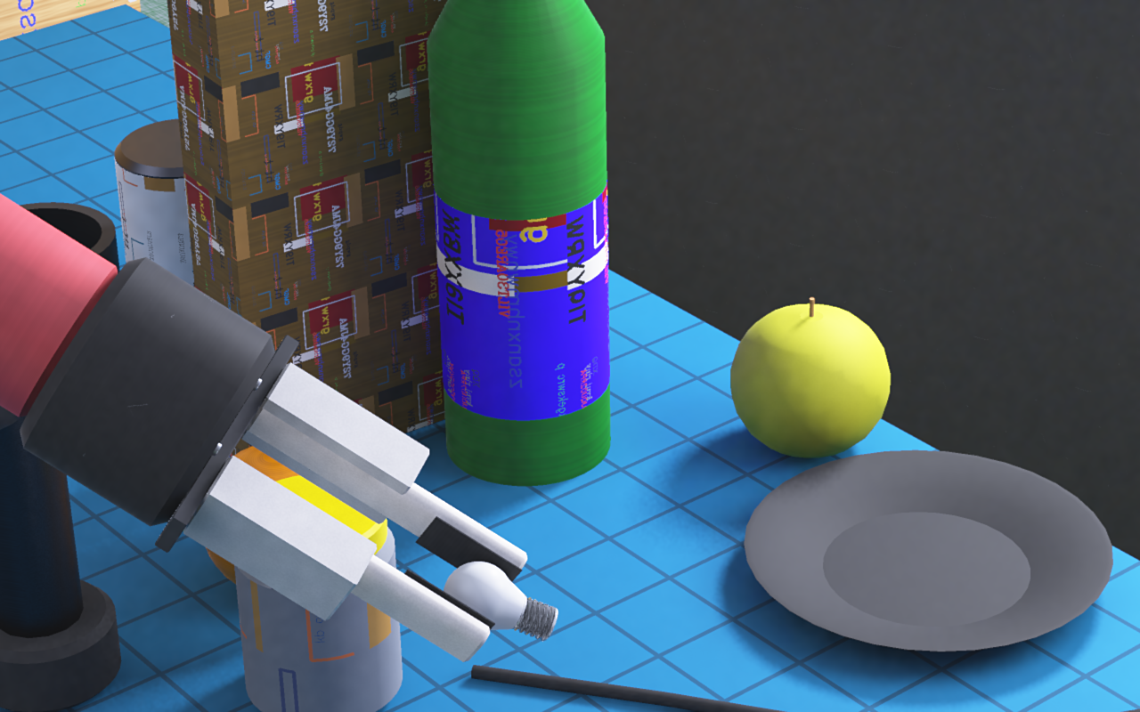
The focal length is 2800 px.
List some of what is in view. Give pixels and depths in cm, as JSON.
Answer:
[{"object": "plate", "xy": [928, 550], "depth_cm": 139.0}]

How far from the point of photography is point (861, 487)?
1428mm

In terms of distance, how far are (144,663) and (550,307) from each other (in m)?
0.270

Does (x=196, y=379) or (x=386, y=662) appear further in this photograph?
(x=386, y=662)

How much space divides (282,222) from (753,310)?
673 millimetres

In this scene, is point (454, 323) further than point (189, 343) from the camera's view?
Yes

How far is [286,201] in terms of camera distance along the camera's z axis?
1400 mm

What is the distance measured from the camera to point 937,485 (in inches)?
56.29

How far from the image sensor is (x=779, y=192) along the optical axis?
6.392 feet

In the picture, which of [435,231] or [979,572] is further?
[435,231]

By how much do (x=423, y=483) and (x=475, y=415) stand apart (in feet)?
0.157

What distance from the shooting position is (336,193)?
141.5 cm

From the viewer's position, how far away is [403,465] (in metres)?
1.042

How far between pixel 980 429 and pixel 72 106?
64.9 cm

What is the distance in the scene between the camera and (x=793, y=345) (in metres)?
1.436

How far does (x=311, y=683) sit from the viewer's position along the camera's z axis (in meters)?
1.258

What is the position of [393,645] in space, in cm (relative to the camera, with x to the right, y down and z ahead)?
(-8.1, 13.2, 127.7)

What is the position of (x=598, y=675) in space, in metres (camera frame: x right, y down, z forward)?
(0.013, 0.150, 1.310)
